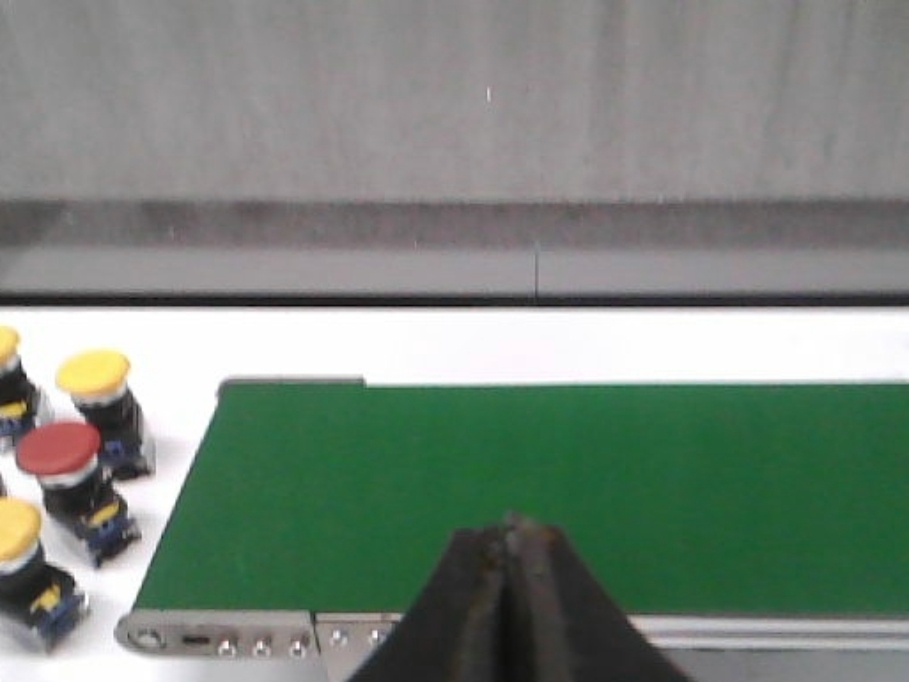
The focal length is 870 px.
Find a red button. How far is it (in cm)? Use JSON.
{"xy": [62, 447], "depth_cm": 42.4}
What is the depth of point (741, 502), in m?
0.40
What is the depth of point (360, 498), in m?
0.40
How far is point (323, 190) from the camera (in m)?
0.60
